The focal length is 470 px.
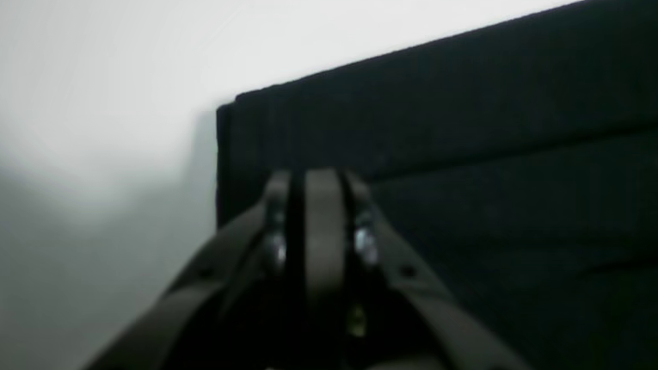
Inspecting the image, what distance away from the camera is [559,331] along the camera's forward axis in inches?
6.21

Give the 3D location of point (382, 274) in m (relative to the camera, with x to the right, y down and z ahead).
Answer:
(0.010, 0.016, 0.085)

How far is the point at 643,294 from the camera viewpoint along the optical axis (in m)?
0.17

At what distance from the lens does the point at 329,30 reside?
0.622ft

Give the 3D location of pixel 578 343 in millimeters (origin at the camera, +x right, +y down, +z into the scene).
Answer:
(83, 53, 157)

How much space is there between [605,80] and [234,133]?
139 millimetres

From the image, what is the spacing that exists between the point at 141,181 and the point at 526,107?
16.4 cm

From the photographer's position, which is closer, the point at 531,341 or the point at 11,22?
the point at 531,341

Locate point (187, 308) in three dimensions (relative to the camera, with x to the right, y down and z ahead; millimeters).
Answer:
(-23, 20, 74)

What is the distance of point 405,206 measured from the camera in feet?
0.57

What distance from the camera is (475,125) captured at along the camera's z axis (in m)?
0.18

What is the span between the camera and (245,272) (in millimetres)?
86

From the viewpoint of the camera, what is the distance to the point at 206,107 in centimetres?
20.4

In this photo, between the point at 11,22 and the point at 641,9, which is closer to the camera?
the point at 641,9

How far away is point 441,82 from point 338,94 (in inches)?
1.56

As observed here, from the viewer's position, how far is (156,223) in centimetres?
20.9

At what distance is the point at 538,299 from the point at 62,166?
0.702ft

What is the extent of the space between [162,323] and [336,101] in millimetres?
133

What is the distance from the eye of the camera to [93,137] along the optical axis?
217mm

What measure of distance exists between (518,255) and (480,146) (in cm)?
4.2
